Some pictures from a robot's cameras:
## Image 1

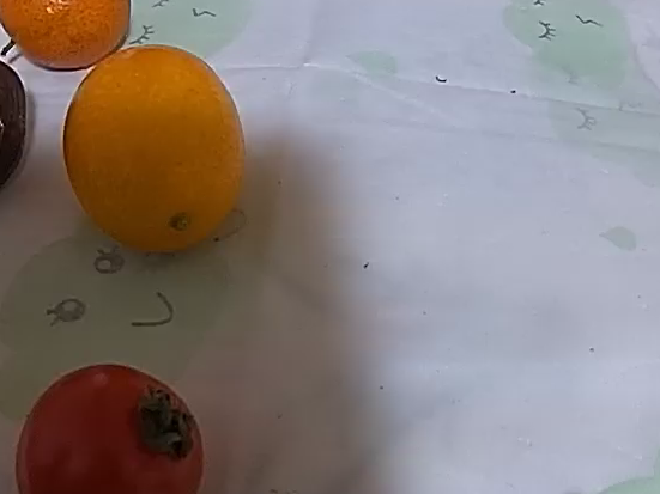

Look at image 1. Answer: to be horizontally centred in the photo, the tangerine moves right.
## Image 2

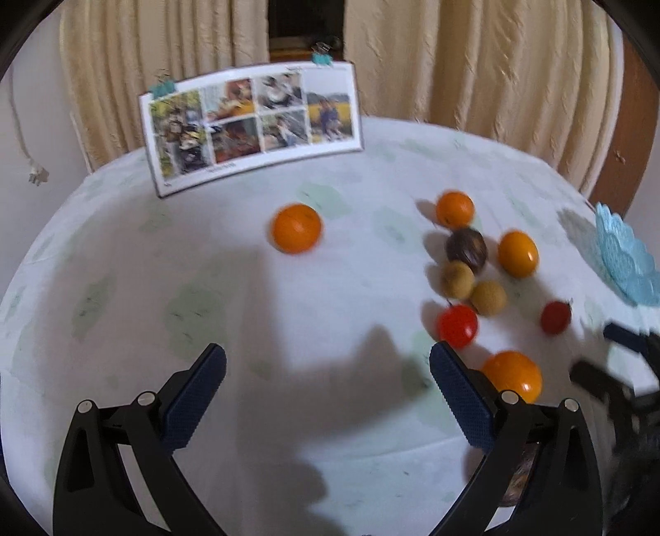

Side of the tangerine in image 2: right.
